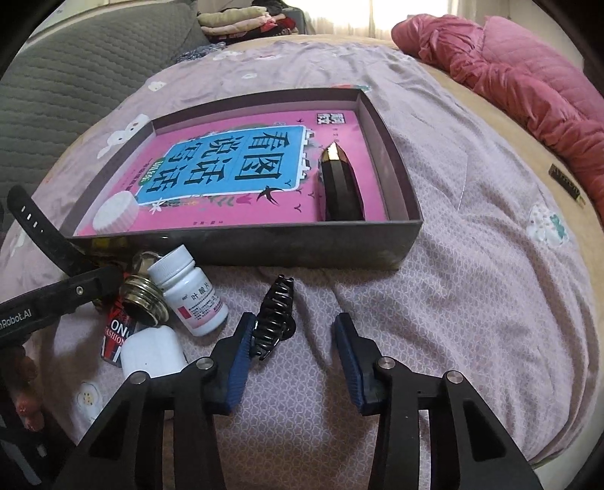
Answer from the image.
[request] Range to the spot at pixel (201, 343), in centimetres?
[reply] 12.2 cm
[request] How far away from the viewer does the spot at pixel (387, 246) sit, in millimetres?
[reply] 112 mm
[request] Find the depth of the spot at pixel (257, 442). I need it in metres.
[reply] 0.086 m
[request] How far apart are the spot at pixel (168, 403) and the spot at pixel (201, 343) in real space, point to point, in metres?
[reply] 0.062 m
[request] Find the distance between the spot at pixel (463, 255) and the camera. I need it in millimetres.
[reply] 118 mm
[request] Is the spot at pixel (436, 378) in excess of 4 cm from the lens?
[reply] yes
